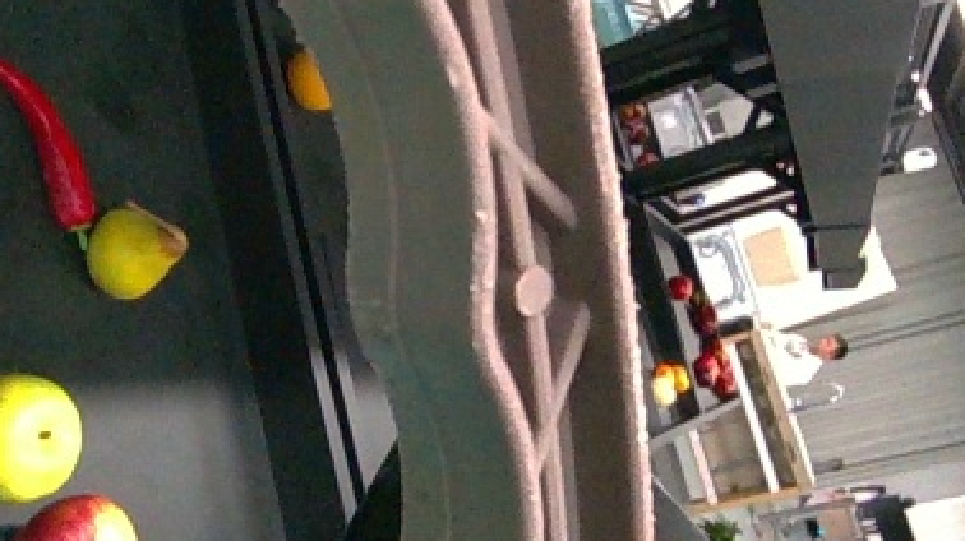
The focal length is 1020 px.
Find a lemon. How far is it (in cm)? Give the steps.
Location: (134, 248)
Opposite edges: (97, 286), (157, 220)
Size in pixels = √((157 - 97)² + (286 - 220)²) = 89 px
True size ≈ 6.7 cm
Distance = focal length · true size / size in pixels = 1020 · 6.7 / 89 = 76.8 cm
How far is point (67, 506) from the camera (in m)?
0.639
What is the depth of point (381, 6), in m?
0.066
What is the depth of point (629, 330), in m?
0.071
